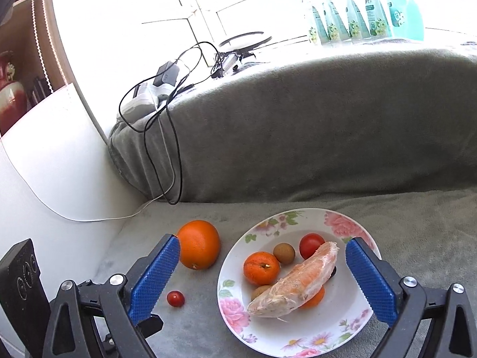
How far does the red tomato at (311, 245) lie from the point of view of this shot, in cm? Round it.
21 centimeters.
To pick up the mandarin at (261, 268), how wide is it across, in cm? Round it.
4 centimeters, roughly.
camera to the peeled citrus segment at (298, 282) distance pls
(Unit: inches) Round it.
Estimated at 6 inches.
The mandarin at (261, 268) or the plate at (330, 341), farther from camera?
The mandarin, by depth.
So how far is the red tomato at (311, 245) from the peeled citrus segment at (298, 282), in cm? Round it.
My estimate is 7 centimeters.
